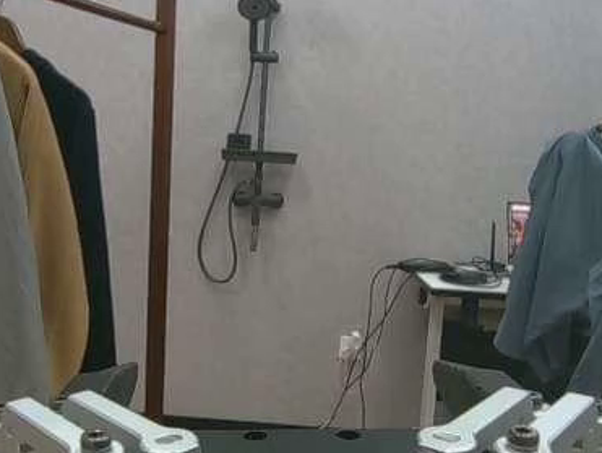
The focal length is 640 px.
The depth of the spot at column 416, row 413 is 2.55 m.
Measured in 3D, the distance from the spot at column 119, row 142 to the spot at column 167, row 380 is 0.97 m.
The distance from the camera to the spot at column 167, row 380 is 2.53 m.
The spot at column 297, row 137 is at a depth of 2.46 m.
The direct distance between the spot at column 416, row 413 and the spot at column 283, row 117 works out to 1.27 m.
